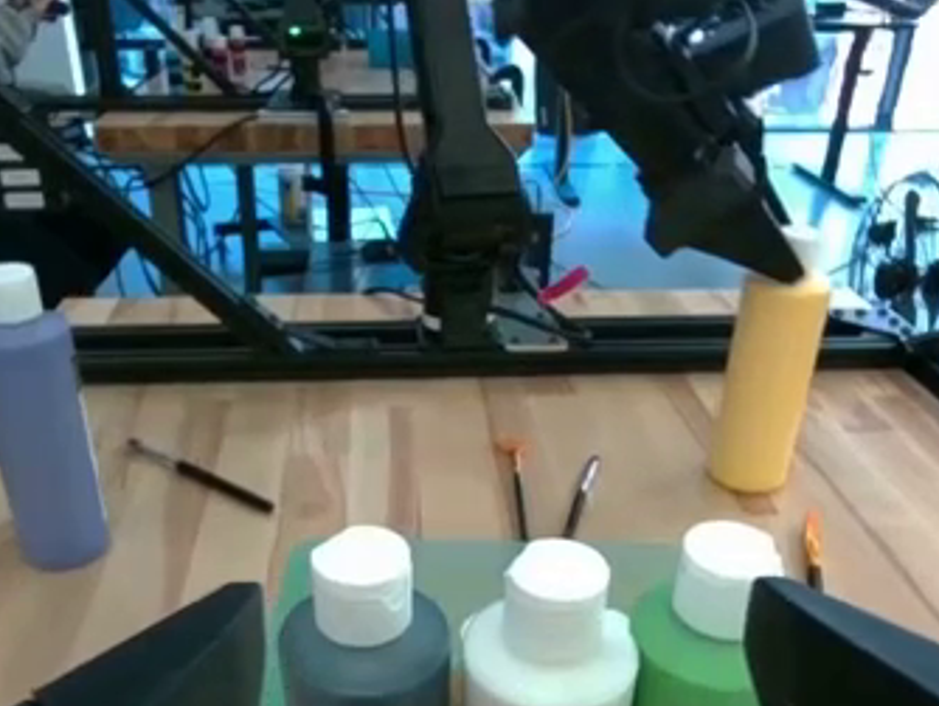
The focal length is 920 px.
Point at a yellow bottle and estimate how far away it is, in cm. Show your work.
Location: (780, 322)
Opposite edges: (744, 490), (800, 228)
Size in pixels = √((800 - 744)² + (490 - 228)²) = 268 px
Physical size ≈ 16.1 cm
Distance = focal length · physical size / size in pixels = 920 · 16.1 / 268 = 55.3 cm
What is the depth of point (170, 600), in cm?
48.3
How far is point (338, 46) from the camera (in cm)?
185.7
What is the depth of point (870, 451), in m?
0.626
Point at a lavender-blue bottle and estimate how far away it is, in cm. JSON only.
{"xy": [18, 341], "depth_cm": 43.6}
